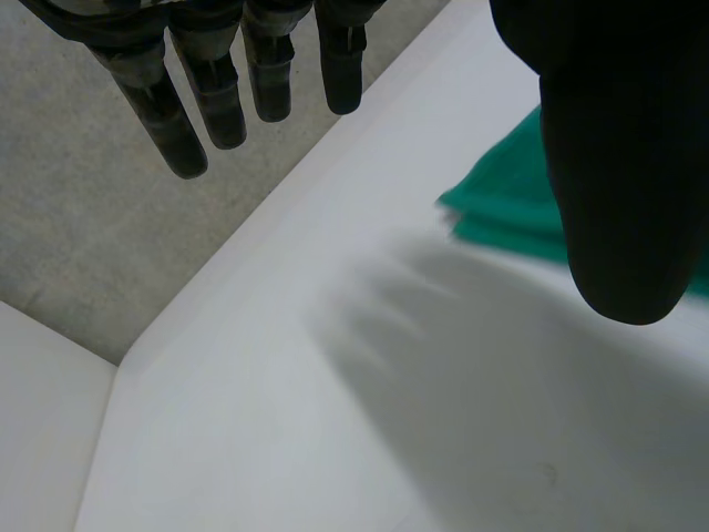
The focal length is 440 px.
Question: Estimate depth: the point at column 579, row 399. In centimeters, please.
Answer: 13.4 cm

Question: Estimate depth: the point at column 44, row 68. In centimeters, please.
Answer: 50.8 cm

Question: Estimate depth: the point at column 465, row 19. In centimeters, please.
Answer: 52.2 cm

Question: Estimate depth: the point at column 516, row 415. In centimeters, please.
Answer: 14.5 cm

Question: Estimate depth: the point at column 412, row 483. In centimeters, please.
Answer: 15.6 cm

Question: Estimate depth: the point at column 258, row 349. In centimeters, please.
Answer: 31.7 cm

